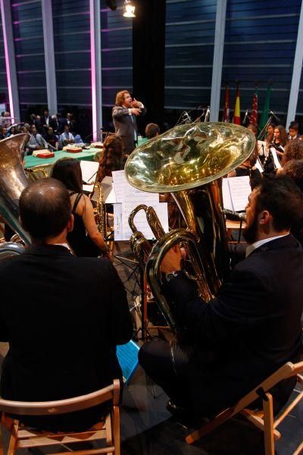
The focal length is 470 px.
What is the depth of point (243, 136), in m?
2.40
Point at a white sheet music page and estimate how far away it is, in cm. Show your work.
Position in the image: (142, 220)
Opposite edges: (122, 224), (167, 214)
Size in pixels = sqrt((167 - 122)**2 + (224 - 214)**2) = 46 px
Physical size ~ 27.9 cm
Distance from the camera = focal length * physical size / size in pixels = 470 * 27.9 / 46 = 285.1 cm
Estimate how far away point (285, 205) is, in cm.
206.0
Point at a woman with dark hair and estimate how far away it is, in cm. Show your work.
Position in the image: (79, 211)
Opposite edges: (64, 158), (92, 256)
Size in pixels = sqrt((92 - 64)**2 + (256 - 158)**2) = 102 px
Physical size ~ 63.0 cm
Distance from the camera = focal length * physical size / size in pixels = 470 * 63.0 / 102 = 290.3 cm
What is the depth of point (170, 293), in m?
2.17
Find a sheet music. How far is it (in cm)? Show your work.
Position in the image: (131, 191)
Opposite edges: (113, 180), (155, 203)
Size in pixels = sqrt((155 - 113)**2 + (203 - 180)**2) = 48 px
Physical size ~ 29.1 cm
Distance from the camera = focal length * physical size / size in pixels = 470 * 29.1 / 48 = 284.9 cm
